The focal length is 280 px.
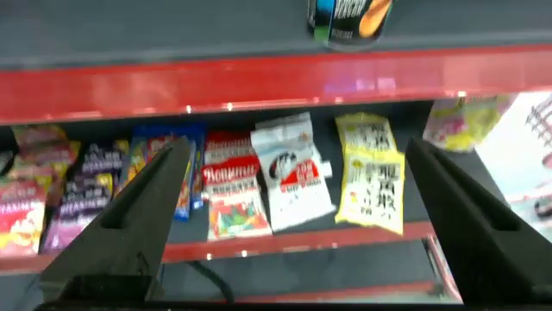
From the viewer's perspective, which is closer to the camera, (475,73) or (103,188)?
(475,73)

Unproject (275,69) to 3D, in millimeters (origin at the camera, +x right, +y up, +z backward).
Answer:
(0, 70, -225)

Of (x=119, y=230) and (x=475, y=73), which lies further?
(x=475, y=73)

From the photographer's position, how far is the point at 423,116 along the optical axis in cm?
71.4

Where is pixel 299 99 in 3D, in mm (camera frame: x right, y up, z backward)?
(20, 48, -236)

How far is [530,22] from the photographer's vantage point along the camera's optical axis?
248 mm

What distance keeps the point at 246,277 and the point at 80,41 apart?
0.798m

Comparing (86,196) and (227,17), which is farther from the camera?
(86,196)

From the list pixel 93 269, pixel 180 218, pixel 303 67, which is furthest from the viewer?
pixel 180 218

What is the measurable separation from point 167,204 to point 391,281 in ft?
3.082

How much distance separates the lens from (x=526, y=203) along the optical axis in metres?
1.082

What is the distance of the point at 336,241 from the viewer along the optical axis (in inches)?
22.92

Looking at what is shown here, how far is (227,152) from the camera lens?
25.42 inches

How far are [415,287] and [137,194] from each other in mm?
994

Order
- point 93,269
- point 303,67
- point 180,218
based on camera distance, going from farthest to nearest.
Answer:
1. point 180,218
2. point 303,67
3. point 93,269

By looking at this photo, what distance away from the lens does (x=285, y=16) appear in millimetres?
258

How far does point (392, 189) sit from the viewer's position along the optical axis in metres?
0.594

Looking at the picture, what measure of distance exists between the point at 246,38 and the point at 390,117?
58.5 centimetres

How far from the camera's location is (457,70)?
0.238 meters

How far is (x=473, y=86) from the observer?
24.4 cm

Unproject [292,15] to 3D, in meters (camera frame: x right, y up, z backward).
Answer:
(0.016, 0.131, -0.260)

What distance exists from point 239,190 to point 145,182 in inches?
19.36

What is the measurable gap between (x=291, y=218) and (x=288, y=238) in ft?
0.128
